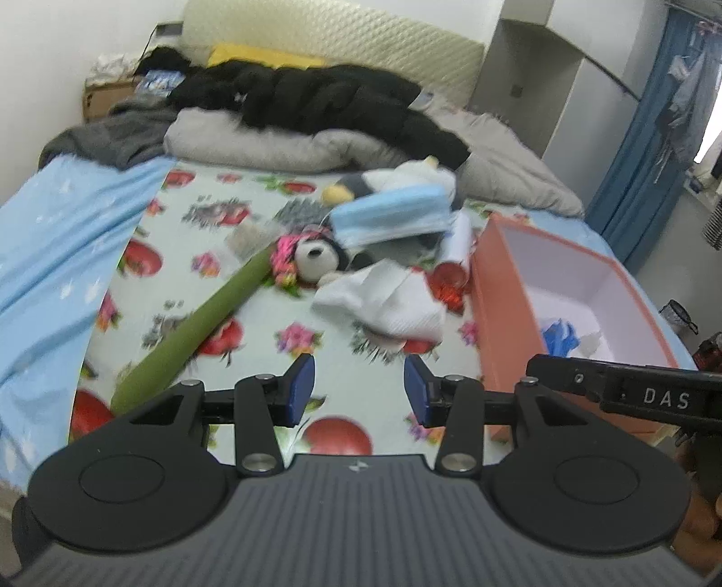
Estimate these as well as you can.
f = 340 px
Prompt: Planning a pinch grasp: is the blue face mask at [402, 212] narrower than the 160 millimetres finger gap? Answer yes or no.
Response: yes

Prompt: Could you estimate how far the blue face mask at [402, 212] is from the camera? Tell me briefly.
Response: The estimated depth of the blue face mask at [402, 212] from the camera is 48.8 centimetres.

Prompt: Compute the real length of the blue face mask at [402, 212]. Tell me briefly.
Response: The estimate for the length of the blue face mask at [402, 212] is 17.9 centimetres.

